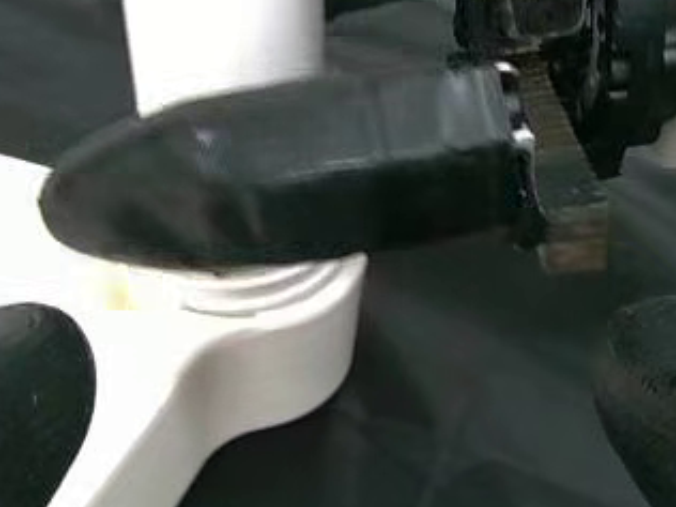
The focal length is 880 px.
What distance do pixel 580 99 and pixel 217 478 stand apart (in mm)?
128

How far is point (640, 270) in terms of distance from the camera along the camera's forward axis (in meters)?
0.273

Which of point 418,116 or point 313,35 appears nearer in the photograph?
point 418,116

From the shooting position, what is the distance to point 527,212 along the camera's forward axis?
116 millimetres

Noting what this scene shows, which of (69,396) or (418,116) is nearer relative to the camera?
(69,396)

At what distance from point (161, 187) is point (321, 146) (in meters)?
0.023

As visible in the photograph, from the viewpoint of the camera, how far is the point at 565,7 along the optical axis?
13.3 centimetres

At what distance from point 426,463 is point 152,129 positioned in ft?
0.420

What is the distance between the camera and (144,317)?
19.3cm

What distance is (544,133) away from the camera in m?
0.125

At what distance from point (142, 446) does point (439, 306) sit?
111mm

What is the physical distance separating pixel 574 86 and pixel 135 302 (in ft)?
0.346

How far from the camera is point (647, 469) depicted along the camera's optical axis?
91mm

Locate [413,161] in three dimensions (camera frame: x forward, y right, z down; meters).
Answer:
(0.119, 0.010, -0.012)

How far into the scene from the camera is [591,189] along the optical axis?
11.4 cm

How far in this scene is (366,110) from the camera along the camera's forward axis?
0.118 m

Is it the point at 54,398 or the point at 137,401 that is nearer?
the point at 54,398

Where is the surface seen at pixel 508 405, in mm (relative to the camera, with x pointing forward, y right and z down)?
(231, 44, 40)

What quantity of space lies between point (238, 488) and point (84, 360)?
125 millimetres

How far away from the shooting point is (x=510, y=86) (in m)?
0.130

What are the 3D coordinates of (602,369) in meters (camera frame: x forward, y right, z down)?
(0.102, 0.030, 0.013)

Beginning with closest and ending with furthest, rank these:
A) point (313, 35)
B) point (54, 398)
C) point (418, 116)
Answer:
1. point (54, 398)
2. point (418, 116)
3. point (313, 35)

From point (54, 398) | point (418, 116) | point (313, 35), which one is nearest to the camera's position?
point (54, 398)
